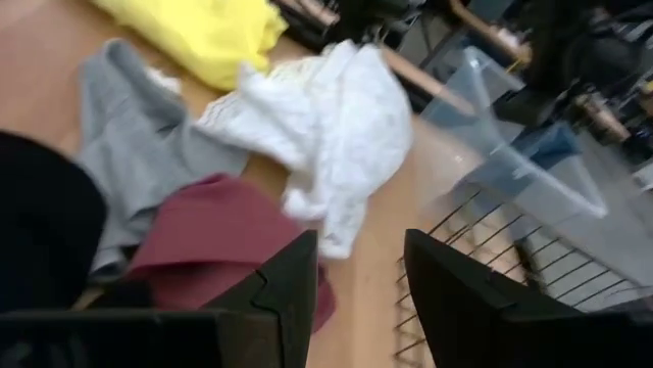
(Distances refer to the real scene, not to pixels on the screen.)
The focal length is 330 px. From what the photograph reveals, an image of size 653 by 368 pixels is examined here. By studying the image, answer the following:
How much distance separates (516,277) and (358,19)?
45.4 cm

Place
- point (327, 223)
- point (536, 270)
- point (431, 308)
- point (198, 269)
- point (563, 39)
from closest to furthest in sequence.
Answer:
point (431, 308) < point (198, 269) < point (327, 223) < point (563, 39) < point (536, 270)

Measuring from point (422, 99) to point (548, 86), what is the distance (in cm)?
26.8

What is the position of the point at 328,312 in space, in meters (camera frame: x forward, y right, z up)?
(0.279, 0.000, -0.109)

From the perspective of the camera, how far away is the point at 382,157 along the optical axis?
36.9cm

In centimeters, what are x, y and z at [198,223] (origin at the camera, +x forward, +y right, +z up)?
(22.3, -8.9, -2.7)

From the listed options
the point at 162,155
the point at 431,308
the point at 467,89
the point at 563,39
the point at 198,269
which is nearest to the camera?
the point at 431,308

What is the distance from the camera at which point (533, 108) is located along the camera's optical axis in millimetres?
351

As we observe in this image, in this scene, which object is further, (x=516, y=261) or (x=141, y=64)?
(x=516, y=261)

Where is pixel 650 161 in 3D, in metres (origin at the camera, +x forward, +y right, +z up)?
(4.390, 4.364, 0.316)

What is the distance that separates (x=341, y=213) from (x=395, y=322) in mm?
125

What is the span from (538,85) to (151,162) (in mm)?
410

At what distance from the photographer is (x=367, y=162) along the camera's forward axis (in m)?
0.352

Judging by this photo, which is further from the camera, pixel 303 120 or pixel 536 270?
pixel 536 270

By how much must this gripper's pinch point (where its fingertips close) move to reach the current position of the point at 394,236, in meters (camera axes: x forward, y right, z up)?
(0.289, 0.070, -0.045)

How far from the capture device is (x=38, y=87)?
27.3 centimetres

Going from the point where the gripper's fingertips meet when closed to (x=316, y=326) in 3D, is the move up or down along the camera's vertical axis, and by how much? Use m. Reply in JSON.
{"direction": "down", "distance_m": 0.097}

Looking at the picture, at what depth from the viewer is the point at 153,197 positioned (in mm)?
233

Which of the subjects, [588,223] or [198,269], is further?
[588,223]

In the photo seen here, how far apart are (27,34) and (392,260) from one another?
419 millimetres

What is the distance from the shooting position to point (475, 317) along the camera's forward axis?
6.3cm

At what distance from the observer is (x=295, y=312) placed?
0.069 metres

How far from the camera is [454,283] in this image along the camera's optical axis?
0.071 meters

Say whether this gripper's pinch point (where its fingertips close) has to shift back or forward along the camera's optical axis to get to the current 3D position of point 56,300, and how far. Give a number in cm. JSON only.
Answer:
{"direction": "forward", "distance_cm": 6.6}

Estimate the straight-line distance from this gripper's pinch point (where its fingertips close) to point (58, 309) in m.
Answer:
0.183

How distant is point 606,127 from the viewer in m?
2.396

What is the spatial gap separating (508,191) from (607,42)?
0.570 feet
